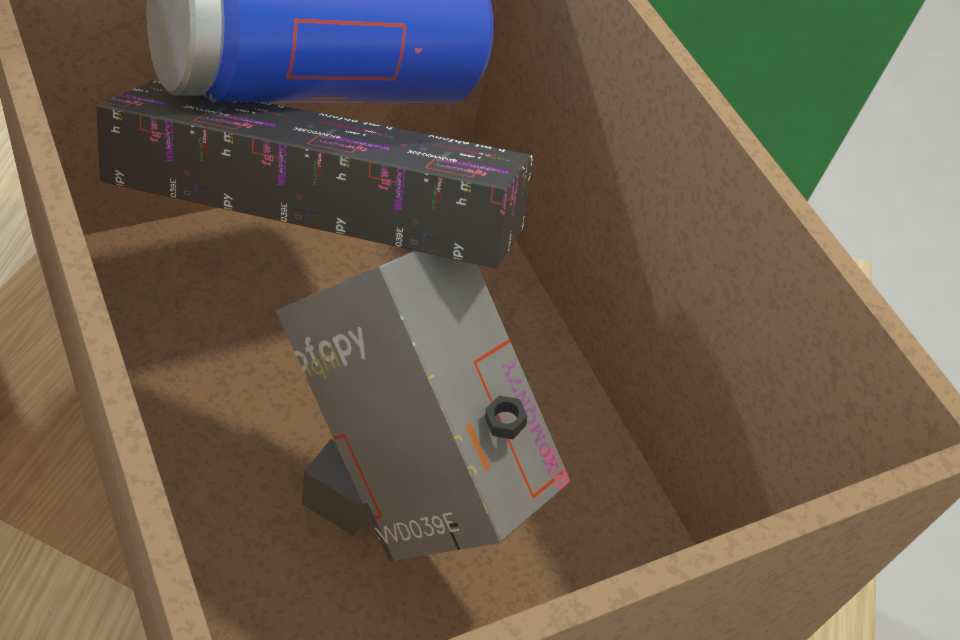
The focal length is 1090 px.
Question: Based on this photo, what's the distance between the nut at (x=506, y=407) and point (x=303, y=386)? Tell me briefly.
Answer: Around 18.9 cm, point to point.

Question: Farther one, point (x=695, y=388) or the box at (x=317, y=171)? Answer in a sentence.
Answer: My answer is point (x=695, y=388).

Question: Can you tell how far the nut at (x=506, y=407) is from the camera? Answer in a sentence.
Answer: I'd say 47.8 cm.

Question: Please determine how far apart point (x=610, y=468) and the box at (x=317, y=171) are. Tell me briefly.
Answer: About 26.3 cm.

Question: Point (x=520, y=249) is less than 30 cm from camera, true?
Answer: Nope

Question: Is point (x=526, y=282) nearer to the camera than the block at (x=333, y=490), or the other way round? Tell me briefly.
Answer: Closer: the block at (x=333, y=490)

